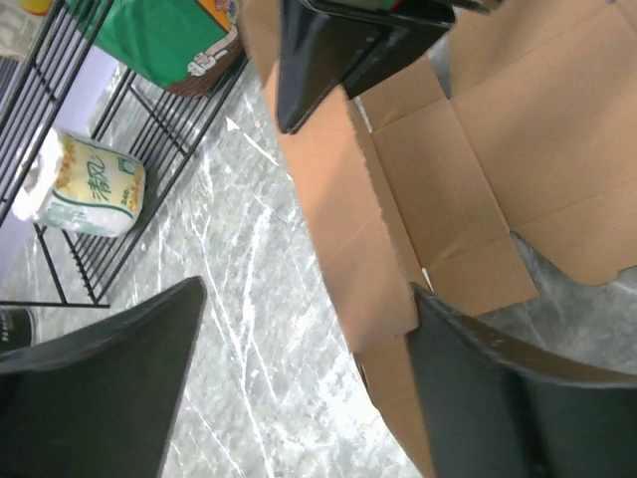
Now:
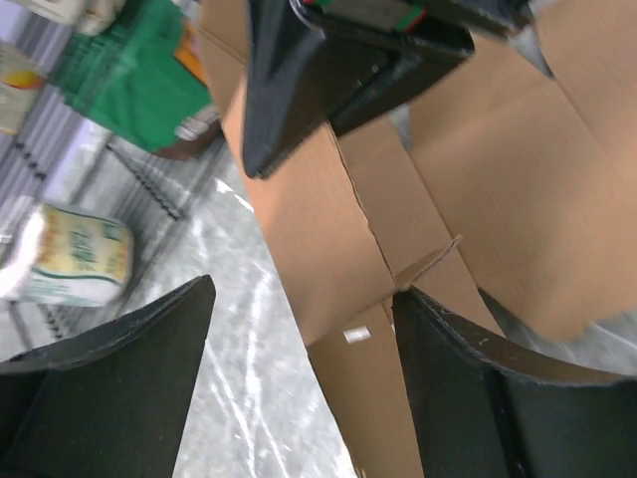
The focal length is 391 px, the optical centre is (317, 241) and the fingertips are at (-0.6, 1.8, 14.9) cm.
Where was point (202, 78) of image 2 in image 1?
[212, 11]
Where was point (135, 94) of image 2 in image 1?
[145, 23]
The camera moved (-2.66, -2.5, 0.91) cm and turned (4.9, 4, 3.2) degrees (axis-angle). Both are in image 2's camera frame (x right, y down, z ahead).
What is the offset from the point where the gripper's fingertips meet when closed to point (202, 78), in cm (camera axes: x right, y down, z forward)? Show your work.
Match in image 1: (212, 11)
Lens distortion: small
With the camera's turn undone = (212, 11) rotated by (-4.9, -4, -3.2) degrees = (176, 56)
Shift in x = 176 - 202 = -26 px
Pixels from centre = 176 - 317 = -141 px
Depth = (focal length * move right - pixels from centre * move ahead) / shift = (391 * (-2.66) - (-141) * 0.91) / (-26) = (-1040.06 - (-128.31)) / (-26) = -911.75 / (-26) = 35.1 cm
Right of the camera: about -10.4 cm
Down from the camera: about -14.8 cm
Offset = (right, down, depth) - fingertips = (-10.4, -14.8, 35.1) - (-0.6, 1.8, 14.9) = (-9.8, -16.6, 20.2) cm
Would closing now pinch that exact spot? no
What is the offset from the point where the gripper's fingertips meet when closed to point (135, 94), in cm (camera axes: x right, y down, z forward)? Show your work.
Match in image 1: (145, 23)
Lens distortion: small
With the camera's turn undone = (145, 23) rotated by (-4.9, -4, -3.2) degrees = (108, 69)
Shift in x = 108 - 135 = -27 px
Pixels from centre = 108 - 317 = -209 px
Depth = (focal length * move right - pixels from centre * move ahead) / shift = (391 * (-2.66) - (-209) * 0.91) / (-27) = (-1040.06 - (-190.19)) / (-27) = -849.87 / (-27) = 31.5 cm
Right of the camera: about -14.8 cm
Down from the camera: about -12.0 cm
Offset = (right, down, depth) - fingertips = (-14.8, -12.0, 31.5) - (-0.6, 1.8, 14.9) = (-14.2, -13.8, 16.6) cm
Would closing now pinch that exact spot? no
